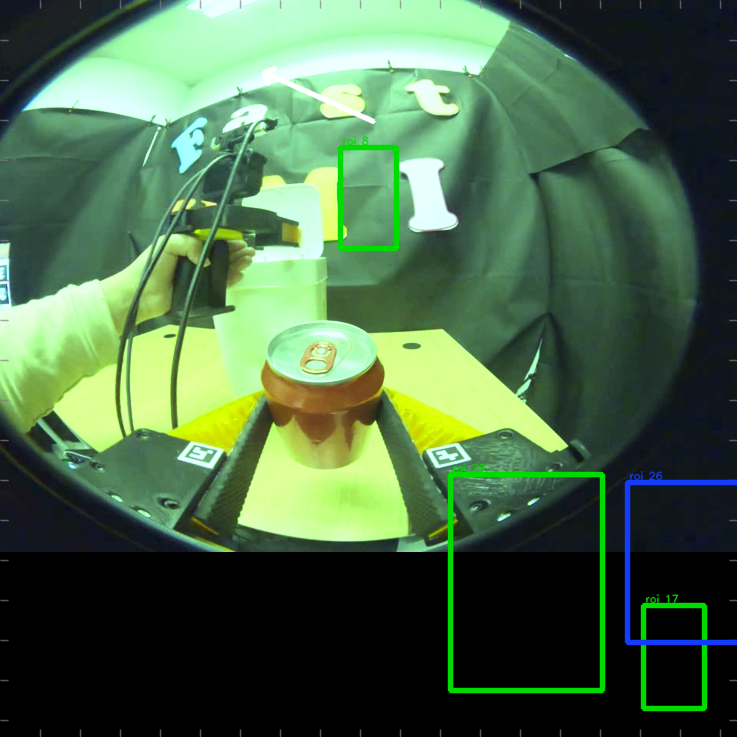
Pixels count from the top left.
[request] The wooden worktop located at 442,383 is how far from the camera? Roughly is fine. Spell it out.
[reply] forty-six centimetres
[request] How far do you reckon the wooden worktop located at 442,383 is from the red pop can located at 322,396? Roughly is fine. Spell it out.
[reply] forty-five centimetres
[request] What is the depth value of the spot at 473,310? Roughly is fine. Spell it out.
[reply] eighty centimetres
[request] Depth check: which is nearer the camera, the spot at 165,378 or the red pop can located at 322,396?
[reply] the red pop can located at 322,396
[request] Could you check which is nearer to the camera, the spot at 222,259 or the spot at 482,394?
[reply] the spot at 222,259
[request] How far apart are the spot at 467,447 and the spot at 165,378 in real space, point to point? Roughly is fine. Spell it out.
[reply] sixty-five centimetres
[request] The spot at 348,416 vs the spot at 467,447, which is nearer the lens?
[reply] the spot at 467,447
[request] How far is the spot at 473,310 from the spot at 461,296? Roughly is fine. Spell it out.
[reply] seven centimetres
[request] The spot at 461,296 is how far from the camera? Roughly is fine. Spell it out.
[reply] eighty-one centimetres
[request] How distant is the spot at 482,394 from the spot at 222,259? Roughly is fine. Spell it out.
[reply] fifty centimetres
